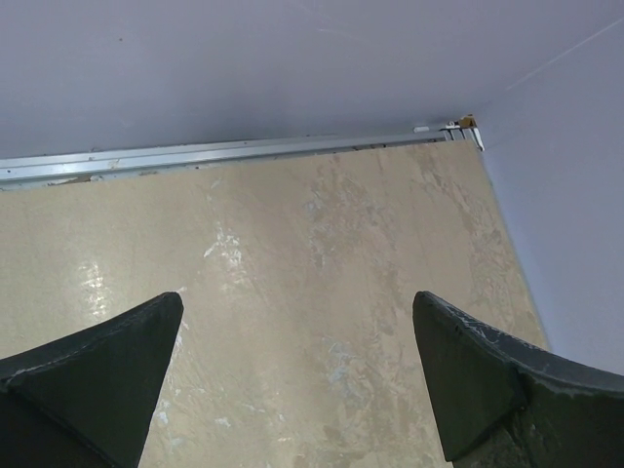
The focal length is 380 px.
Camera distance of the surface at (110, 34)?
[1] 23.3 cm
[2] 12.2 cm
1
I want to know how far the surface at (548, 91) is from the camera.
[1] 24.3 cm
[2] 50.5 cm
2
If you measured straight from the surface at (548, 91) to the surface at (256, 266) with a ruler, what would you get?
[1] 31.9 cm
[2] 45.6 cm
2
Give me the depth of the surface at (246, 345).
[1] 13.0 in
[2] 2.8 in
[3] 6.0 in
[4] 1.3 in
1
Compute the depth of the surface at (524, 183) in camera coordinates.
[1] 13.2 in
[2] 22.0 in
2
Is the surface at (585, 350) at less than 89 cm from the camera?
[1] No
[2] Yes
2
